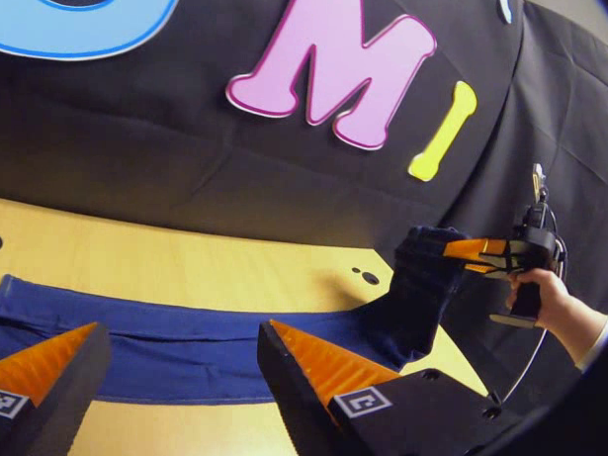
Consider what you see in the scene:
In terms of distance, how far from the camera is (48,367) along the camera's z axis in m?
0.08

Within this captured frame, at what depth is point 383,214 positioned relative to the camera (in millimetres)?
856

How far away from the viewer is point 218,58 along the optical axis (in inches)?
13.75

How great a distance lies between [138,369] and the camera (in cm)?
33.0

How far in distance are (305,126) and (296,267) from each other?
0.37 m

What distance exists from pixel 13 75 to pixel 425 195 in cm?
98.9

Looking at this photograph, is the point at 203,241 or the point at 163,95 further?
the point at 203,241

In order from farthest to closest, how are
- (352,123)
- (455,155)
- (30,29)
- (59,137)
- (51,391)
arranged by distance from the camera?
(455,155) > (352,123) > (59,137) > (30,29) > (51,391)

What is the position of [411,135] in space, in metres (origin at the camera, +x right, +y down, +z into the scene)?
(0.259, -0.218, 0.668)

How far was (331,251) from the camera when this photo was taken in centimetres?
88.0

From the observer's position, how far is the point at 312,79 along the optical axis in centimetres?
44.1

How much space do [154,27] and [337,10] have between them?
0.27 m

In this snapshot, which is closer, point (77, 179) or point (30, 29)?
point (30, 29)

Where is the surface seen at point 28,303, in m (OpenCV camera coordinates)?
(-0.348, 0.135, 0.293)

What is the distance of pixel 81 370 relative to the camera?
3.46 inches

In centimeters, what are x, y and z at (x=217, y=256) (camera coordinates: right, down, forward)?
(-17.0, 6.7, 61.8)

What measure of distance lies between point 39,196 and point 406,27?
2.425 feet

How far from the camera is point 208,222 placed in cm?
59.4

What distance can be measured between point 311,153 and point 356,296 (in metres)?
0.41

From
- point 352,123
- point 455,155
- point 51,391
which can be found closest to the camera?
point 51,391

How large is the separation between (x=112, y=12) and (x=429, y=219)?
105.3cm

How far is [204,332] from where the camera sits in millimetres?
443
